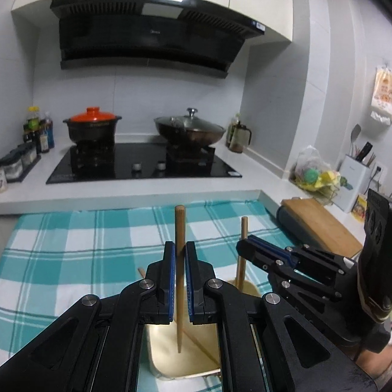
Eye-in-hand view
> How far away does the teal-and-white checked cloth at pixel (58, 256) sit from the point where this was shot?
It's 13.0 inches away.
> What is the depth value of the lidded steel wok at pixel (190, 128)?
The depth is 26.2 inches.
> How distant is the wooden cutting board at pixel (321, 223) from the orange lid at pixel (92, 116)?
I'd say 35.5 inches.
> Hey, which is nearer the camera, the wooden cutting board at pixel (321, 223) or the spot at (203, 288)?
The spot at (203, 288) is closer to the camera.
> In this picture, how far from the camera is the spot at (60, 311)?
The depth is 9.0 inches.
